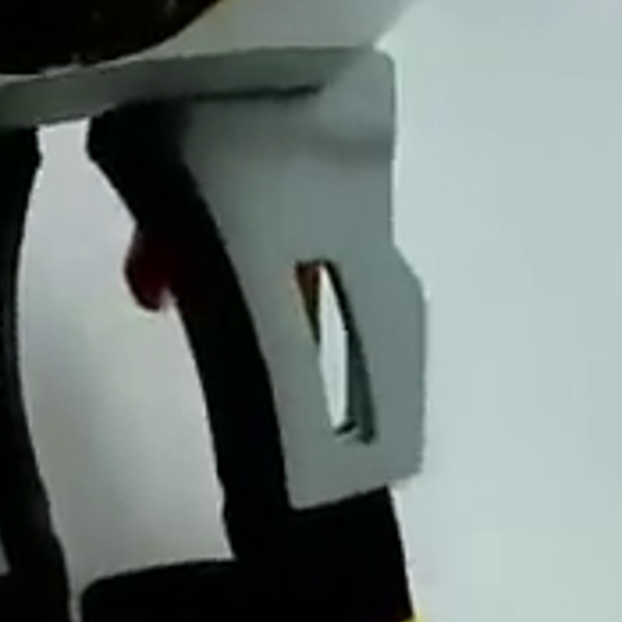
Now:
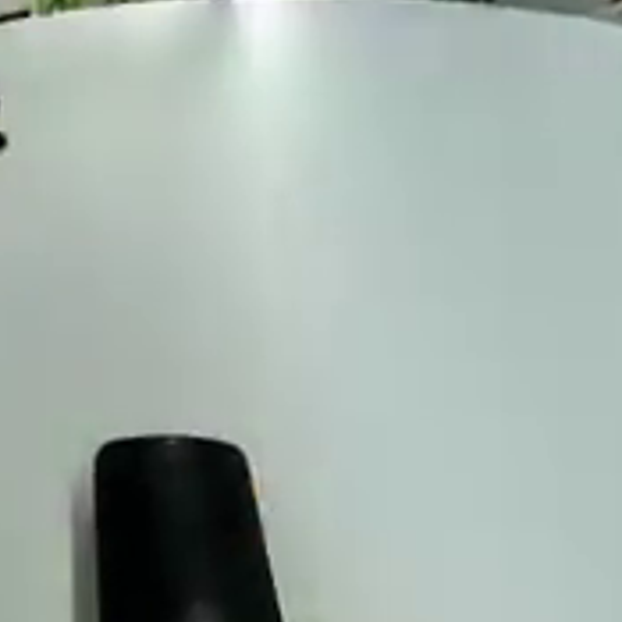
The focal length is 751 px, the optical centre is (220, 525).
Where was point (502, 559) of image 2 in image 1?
out of view
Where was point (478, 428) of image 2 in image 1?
[525, 499]
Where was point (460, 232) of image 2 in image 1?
[512, 233]
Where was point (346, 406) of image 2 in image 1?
hidden
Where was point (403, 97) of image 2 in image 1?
[447, 45]
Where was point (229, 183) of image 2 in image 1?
hidden
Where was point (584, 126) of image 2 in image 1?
out of view
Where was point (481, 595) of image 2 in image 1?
out of view
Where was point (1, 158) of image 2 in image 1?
out of view
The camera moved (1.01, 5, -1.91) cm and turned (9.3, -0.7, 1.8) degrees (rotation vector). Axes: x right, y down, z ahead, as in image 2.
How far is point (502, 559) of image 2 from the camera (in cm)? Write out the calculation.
Match in image 1: out of view, so can't triangulate
Depth by eye: about 18.1 cm
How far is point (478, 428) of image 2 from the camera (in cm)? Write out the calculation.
Match in image 1: (525, 499)
Lens distortion: too large to triangulate
Depth by eye: about 21.0 cm
